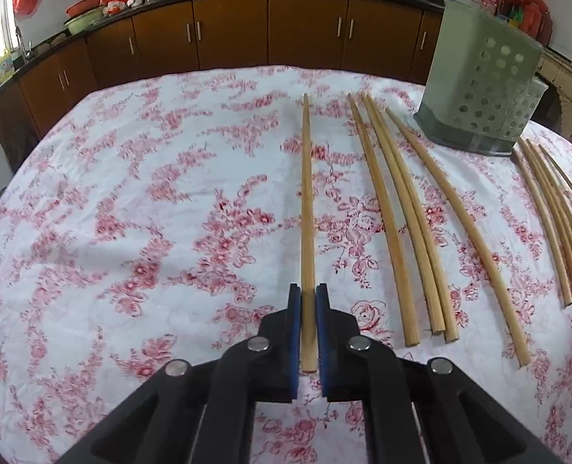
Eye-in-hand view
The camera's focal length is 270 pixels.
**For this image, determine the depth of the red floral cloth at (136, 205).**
17.4 centimeters

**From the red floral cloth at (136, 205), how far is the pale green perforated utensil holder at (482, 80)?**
30.3 centimeters

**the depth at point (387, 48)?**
103.8 centimeters

